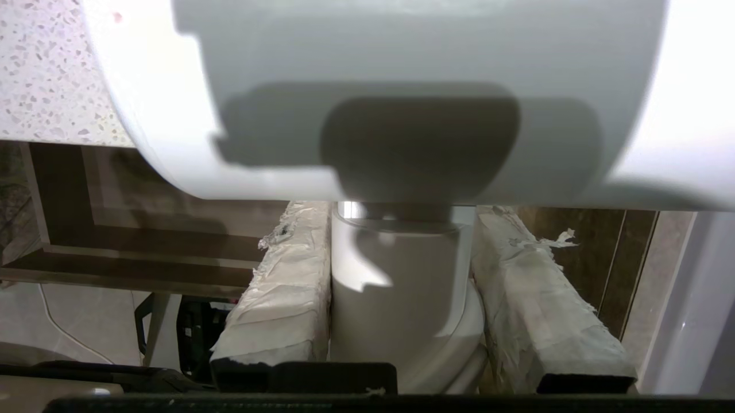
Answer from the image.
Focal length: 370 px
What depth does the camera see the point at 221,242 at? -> 84.3 centimetres.
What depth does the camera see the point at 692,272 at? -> 49.0 centimetres.
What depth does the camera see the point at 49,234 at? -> 74.9 centimetres.
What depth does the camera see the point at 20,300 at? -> 122.1 centimetres.
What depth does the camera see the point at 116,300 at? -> 121.0 centimetres.
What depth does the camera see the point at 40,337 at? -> 125.9 centimetres.
